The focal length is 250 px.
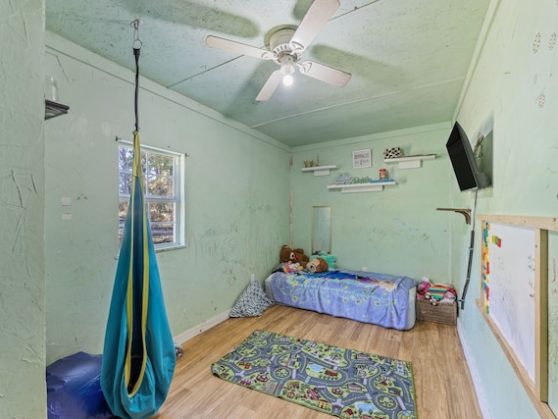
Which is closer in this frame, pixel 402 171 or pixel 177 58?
pixel 177 58

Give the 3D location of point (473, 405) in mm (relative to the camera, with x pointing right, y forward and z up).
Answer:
(1350, 1672, -1360)

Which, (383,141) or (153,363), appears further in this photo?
(383,141)

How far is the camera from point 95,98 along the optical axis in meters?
1.99

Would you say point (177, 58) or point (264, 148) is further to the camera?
point (264, 148)

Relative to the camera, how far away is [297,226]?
4.48 metres

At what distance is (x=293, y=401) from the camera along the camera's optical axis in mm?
1778

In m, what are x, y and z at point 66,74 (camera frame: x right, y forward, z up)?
(-1.49, 1.82, 0.95)

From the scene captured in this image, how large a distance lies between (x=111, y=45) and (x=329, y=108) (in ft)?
6.77

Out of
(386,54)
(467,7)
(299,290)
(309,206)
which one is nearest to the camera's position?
(467,7)

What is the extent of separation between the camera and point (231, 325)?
2.99 m

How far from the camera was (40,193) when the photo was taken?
601mm

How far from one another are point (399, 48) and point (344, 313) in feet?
9.28

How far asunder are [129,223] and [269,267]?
2.55m

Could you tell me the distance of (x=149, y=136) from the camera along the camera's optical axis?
2375 mm

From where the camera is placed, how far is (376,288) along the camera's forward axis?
2999 mm

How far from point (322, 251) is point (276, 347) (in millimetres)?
2043

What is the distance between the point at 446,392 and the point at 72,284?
2.86 metres

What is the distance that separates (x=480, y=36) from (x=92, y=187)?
9.80 ft

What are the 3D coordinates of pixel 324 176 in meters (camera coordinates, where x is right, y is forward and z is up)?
(0.78, 4.22, 0.57)

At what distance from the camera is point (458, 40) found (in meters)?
1.71

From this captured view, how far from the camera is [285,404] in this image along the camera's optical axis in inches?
69.2

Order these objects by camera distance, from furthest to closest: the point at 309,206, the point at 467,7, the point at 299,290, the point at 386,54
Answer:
the point at 309,206
the point at 299,290
the point at 386,54
the point at 467,7
